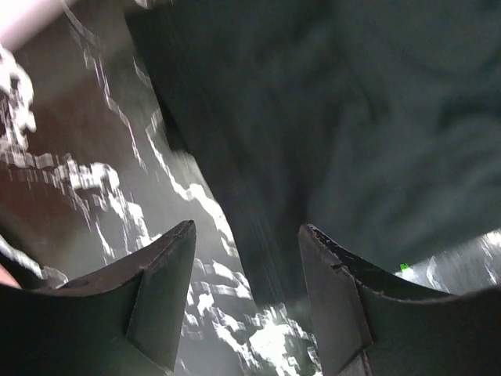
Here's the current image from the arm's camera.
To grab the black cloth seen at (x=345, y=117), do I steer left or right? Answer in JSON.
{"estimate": "right"}

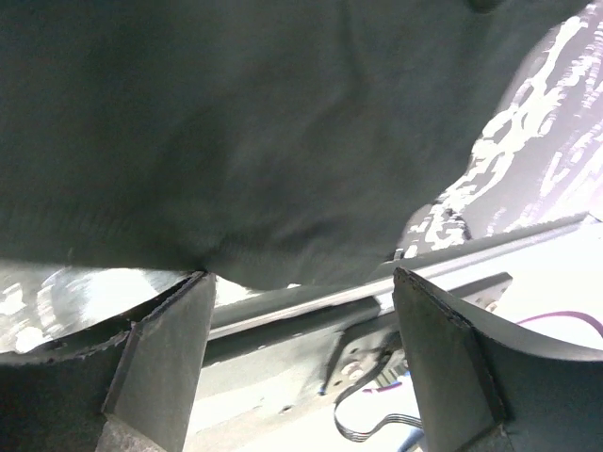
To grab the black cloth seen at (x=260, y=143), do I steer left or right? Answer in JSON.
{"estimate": "left"}

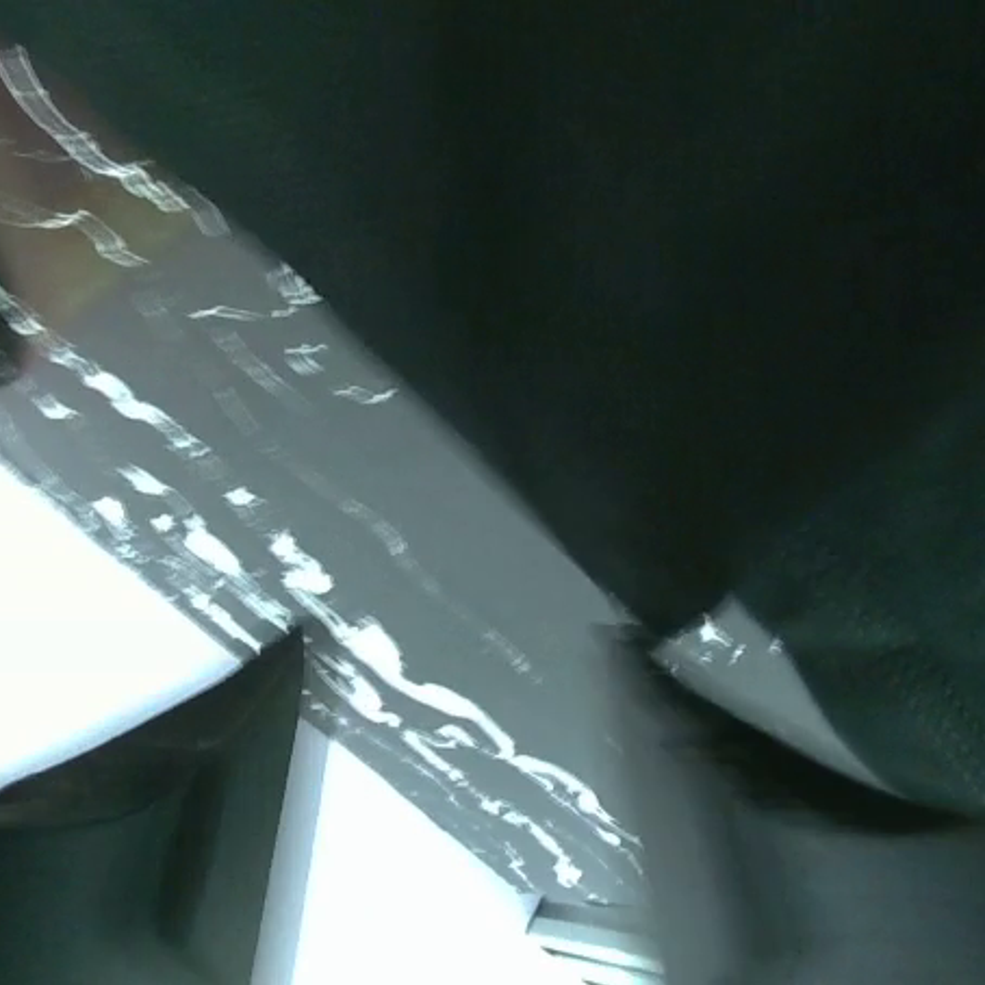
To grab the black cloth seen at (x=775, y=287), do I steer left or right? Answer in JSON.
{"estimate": "right"}

